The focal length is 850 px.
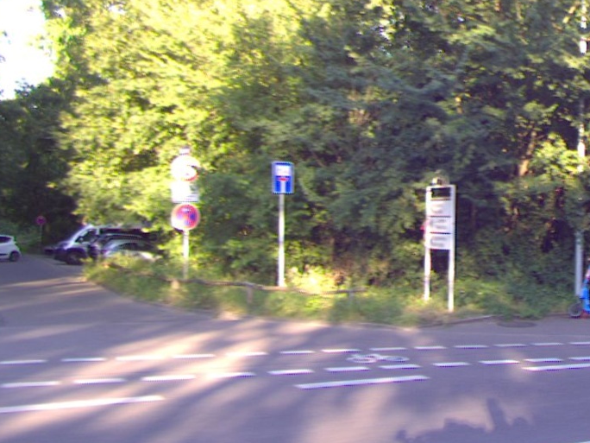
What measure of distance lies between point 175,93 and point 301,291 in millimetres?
8189

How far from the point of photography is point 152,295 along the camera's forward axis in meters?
20.8

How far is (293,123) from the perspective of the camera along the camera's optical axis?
848 inches

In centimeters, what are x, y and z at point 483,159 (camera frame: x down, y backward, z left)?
(-114, -1574, -352)

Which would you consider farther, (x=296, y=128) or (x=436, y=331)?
(x=296, y=128)

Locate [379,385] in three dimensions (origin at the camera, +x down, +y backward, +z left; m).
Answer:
(1.67, -9.00, -0.89)

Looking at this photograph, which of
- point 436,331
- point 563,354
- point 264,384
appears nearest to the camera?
point 264,384

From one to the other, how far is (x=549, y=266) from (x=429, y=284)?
111 inches

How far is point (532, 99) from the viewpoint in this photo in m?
18.4

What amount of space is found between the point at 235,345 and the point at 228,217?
9.66 meters

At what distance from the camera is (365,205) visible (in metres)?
17.7

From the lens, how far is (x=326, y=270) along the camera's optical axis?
19.9 metres

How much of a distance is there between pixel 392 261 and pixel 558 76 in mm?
5454

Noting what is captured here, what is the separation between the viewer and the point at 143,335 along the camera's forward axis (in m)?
14.0

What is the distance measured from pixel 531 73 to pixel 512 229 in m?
3.58

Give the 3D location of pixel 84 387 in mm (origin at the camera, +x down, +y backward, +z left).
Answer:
(1616, -9262, 2065)

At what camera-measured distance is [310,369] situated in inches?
399

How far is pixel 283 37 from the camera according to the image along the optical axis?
68.0 ft

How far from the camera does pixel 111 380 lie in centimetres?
949

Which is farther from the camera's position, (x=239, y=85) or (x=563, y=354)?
(x=239, y=85)

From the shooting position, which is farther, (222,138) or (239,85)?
(222,138)

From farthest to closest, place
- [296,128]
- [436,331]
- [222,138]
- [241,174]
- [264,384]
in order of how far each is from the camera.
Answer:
[222,138] > [241,174] > [296,128] > [436,331] > [264,384]

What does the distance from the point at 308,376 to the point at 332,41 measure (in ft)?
37.8
